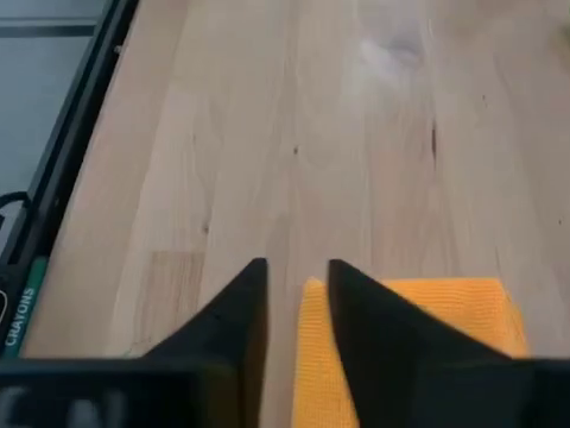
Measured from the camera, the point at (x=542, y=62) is 28.0 cm away.
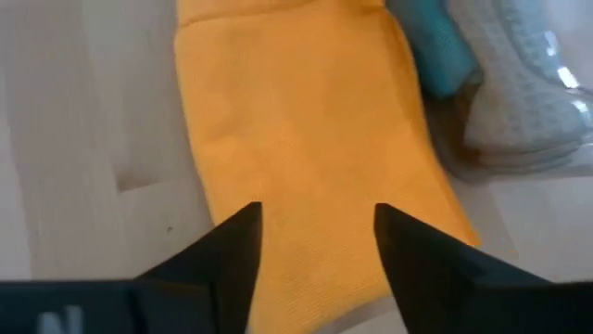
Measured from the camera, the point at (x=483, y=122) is 17.6 cm away.
